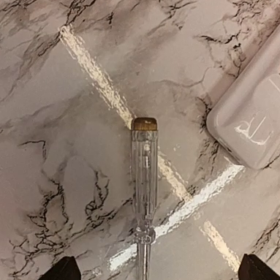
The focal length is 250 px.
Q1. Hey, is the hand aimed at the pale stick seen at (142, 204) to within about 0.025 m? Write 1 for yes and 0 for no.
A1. 1

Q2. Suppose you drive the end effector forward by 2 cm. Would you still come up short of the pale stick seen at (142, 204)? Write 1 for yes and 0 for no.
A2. 1

